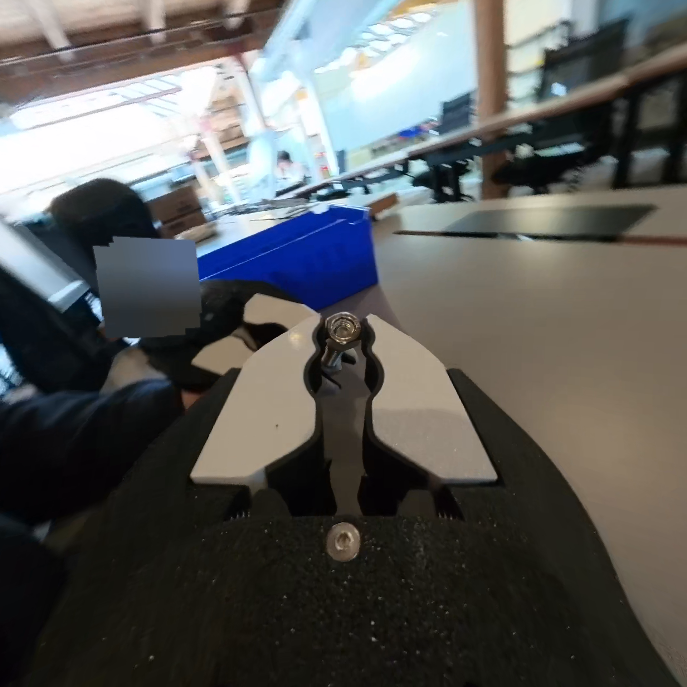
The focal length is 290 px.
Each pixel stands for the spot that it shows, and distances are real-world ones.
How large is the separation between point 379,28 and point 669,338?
19.977ft

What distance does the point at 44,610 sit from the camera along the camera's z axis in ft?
0.53

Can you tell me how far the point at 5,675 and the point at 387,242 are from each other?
616 millimetres

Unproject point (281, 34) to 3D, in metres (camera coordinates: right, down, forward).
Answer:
(-0.943, -4.672, 4.353)

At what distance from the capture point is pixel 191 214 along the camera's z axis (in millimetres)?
1735

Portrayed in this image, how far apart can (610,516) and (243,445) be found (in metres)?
0.17

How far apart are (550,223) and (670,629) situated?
17.29 inches

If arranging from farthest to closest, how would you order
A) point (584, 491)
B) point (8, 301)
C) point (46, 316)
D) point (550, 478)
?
point (8, 301), point (46, 316), point (584, 491), point (550, 478)

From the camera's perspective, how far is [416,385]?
0.281 ft

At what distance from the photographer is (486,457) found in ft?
0.22

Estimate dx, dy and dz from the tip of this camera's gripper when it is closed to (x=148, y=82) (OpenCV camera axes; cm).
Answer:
(-315.7, -421.4, 452.9)

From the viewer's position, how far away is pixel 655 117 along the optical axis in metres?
1.74

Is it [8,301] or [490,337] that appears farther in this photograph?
[8,301]

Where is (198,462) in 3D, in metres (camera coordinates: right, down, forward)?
(-0.033, 0.027, 0.065)

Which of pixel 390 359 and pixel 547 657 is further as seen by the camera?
pixel 390 359

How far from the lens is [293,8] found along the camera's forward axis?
12.738ft

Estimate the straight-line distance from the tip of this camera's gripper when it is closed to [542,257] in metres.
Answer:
0.31

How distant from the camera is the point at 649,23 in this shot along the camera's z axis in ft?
7.54

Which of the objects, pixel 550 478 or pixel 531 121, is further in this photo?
pixel 531 121

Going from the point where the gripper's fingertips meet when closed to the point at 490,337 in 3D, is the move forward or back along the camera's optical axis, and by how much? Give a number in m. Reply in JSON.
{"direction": "forward", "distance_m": 0.108}

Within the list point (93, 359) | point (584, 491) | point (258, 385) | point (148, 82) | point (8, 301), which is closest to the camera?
point (258, 385)

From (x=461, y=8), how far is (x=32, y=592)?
5.17 m

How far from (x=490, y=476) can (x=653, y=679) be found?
1.18 inches

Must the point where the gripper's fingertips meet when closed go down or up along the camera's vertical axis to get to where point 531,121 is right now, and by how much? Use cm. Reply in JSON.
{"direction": "up", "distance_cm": 108.6}

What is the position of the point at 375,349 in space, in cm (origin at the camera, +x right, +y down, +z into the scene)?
(1.1, 0.2, 10.2)

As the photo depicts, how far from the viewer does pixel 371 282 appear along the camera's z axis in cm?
41.8

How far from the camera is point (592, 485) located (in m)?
0.14
